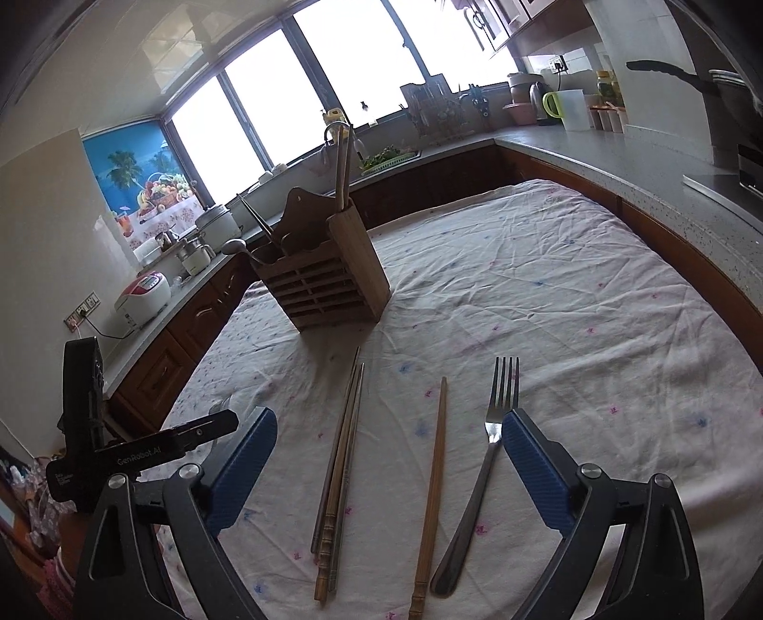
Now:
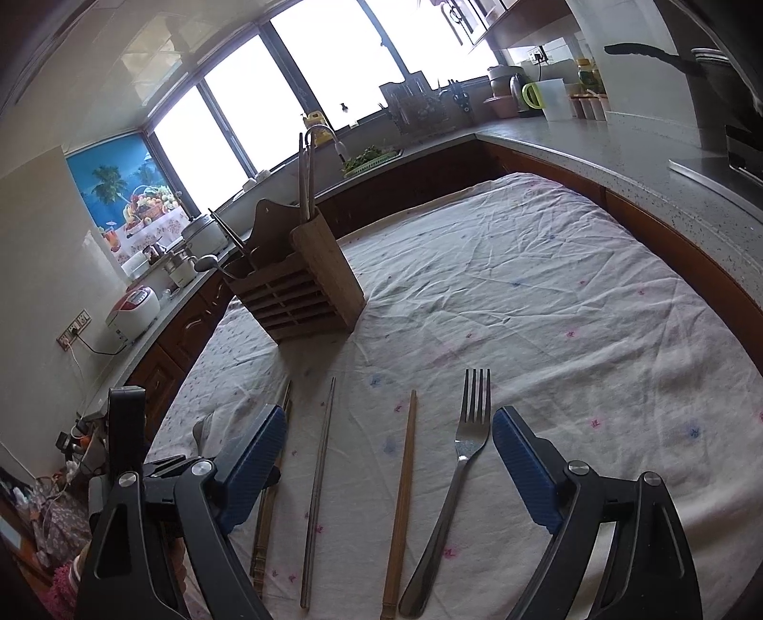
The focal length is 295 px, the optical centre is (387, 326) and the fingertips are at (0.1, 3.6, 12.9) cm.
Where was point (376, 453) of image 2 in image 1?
[407, 435]
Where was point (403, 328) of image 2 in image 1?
[431, 319]
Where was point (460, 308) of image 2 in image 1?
[486, 303]
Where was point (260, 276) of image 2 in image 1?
[290, 263]
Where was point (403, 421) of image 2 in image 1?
[434, 405]
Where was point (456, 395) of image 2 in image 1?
[485, 382]
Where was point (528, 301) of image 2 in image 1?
[550, 299]
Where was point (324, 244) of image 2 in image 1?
[356, 234]
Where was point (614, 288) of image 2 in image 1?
[629, 291]
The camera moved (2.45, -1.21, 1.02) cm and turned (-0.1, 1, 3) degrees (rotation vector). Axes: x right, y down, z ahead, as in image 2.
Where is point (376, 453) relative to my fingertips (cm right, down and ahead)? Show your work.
In image 1: (407, 435)
Lens distortion: too large to triangulate
Estimated depth ≈ 21.0 cm
Right of the camera ≈ -0.9 cm
Down from the camera ≈ 9.6 cm
From the fingertips = (right, down, depth) − fingertips = (-0.9, 9.6, 21.0) − (0.1, 3.6, 12.9) = (-1.0, 6.0, 8.1) cm
Would the fingertips close on that exact spot? no
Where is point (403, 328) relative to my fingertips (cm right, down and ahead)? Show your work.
In image 1: (431, 319)
Lens distortion: small
Corrected for the turn = (431, 319) rotated by (0.1, -1, -3) degrees = (425, 316)
Disparity in x = 425 − 403 = 22 px
Pixels from centre = 425 − 387 = 38 px
Depth = (focal length × move right − pixels from centre × move ahead) / disparity = (295 × 2.45 − 38 × 1.02) / 22 = (722.75 − 38.76) / 22 = 683.99 / 22 = 31.1 cm
Right of the camera = (x − centre x) × depth / focal length = (403 − 387) × 31.1 / 295 = 1.7 cm
Down from the camera = (y − centre y) × depth / focal length = (328 − 326) × 31.1 / 295 = 0.2 cm
From the fingertips = (right, down, depth) − fingertips = (1.7, 0.2, 31.1) − (0.1, 3.6, 12.9) = (1.6, -3.4, 18.2) cm
Would the fingertips close on that exact spot? no
